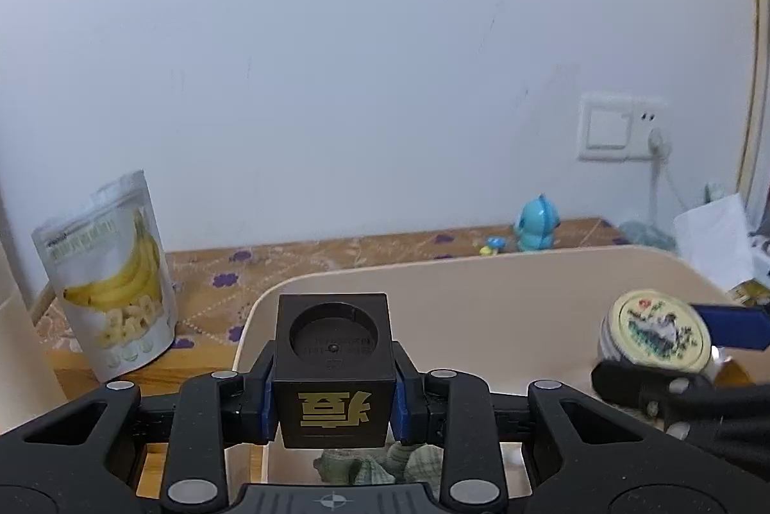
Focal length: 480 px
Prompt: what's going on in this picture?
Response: a black gripper is holding a dark box-shaped object with gold writing in front of a beige bin, with a snack pouch, a round tin and a blue figurine around it.

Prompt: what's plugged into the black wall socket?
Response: the socket is white, and it has a white plug in it

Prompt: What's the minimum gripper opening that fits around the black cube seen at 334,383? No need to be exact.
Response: 3 centimetres

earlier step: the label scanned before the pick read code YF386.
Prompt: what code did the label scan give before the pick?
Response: it was YF386

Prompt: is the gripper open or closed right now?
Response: it's closed on a dark box-shaped object.

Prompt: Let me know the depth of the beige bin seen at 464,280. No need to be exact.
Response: 30 centimetres

